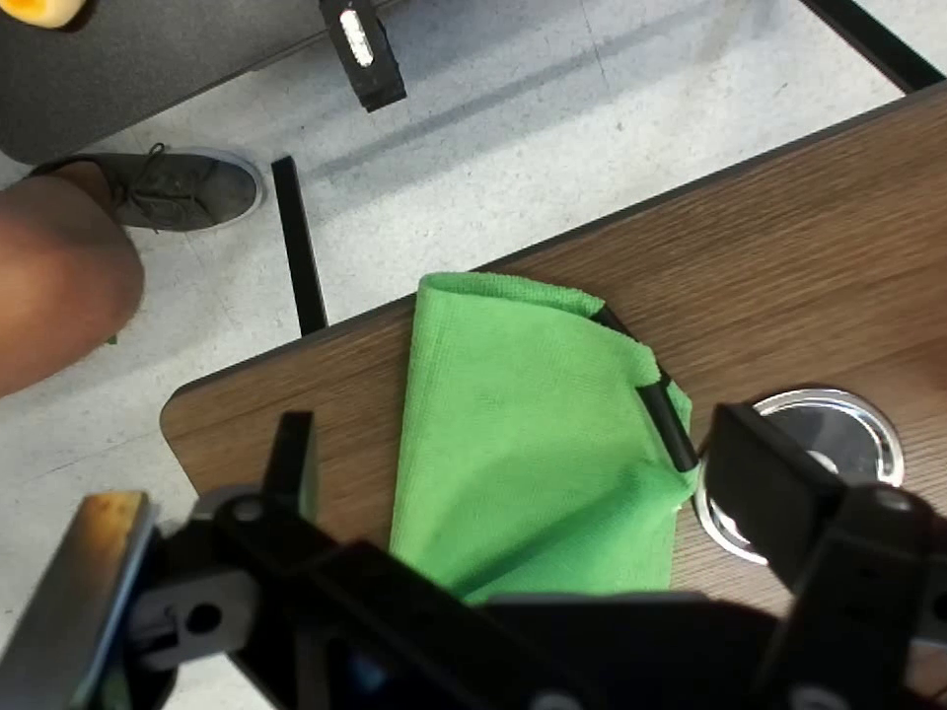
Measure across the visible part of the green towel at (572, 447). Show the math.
Actual size ~ 13.2 cm
Edge pixels: (403, 429), (669, 458)
Apparent size = sqrt((669 - 403)**2 + (458 - 429)**2) = 268 px
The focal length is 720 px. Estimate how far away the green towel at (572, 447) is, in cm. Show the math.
Distance from the camera = focal length * actual size / apparent size = 720 * 13.2 / 268 = 35.5 cm
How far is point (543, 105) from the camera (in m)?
0.963
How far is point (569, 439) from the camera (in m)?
0.357
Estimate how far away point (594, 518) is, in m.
0.361
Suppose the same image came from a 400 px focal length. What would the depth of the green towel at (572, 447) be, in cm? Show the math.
Distance from the camera = focal length * actual size / apparent size = 400 * 13.2 / 268 = 19.7 cm
